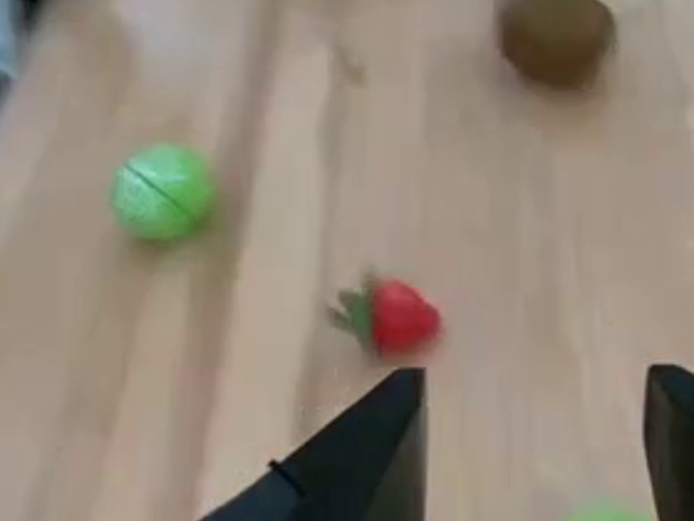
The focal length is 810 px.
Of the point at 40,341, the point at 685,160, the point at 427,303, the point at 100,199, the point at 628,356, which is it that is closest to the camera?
the point at 628,356

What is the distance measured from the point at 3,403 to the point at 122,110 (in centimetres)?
19.7

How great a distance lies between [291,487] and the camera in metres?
0.072

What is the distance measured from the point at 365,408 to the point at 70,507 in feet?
1.002

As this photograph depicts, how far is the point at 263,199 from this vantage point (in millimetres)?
442

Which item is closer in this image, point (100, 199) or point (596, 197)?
point (596, 197)

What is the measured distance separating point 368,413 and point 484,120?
14.51 inches

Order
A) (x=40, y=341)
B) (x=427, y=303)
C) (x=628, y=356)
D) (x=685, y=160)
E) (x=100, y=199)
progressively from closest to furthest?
(x=628, y=356) < (x=427, y=303) < (x=685, y=160) < (x=40, y=341) < (x=100, y=199)

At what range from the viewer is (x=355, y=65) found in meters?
0.490

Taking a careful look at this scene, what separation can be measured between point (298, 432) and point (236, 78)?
0.813 ft

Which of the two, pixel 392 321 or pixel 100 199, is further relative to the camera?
pixel 100 199

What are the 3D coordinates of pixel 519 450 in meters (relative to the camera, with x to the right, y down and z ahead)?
(0.071, 0.077, 0.322)

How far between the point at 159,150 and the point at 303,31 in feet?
0.494

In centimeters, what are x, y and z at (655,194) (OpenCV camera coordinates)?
(15.2, -3.3, 38.0)

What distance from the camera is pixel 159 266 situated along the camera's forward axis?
0.430 metres

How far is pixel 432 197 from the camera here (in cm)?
41.4

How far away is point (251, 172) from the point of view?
0.456 m

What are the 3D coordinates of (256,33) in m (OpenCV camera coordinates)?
(-0.057, -0.147, 0.533)

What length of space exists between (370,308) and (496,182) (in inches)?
4.29

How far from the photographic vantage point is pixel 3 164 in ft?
1.672

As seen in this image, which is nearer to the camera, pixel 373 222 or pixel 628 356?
pixel 628 356

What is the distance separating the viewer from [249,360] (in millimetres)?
381

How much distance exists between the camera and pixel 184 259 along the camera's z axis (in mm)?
430
